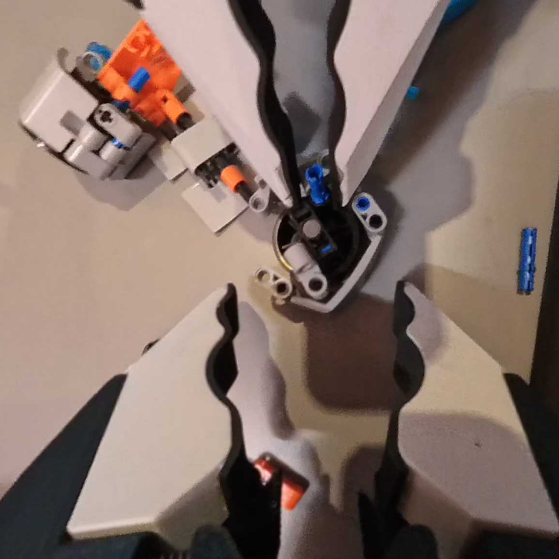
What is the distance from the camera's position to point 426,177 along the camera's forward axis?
0.520 ft

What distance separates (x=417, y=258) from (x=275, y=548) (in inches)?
5.09

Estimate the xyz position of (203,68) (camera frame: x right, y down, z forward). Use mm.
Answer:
(-16, -47, 100)

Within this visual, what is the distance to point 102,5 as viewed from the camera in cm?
20.8

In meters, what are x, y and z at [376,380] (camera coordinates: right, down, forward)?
(0.040, 0.042, 0.148)

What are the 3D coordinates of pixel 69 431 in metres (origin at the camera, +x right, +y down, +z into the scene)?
(-0.040, 0.031, 0.078)

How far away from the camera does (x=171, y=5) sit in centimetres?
9.1

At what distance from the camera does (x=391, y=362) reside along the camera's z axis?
0.148 metres

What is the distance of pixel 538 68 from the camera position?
156 mm

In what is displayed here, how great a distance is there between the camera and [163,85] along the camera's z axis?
0.180m

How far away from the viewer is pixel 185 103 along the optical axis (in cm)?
18.8

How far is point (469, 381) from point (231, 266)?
0.366ft

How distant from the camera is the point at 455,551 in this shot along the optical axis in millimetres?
57

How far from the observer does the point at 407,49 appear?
0.090 meters
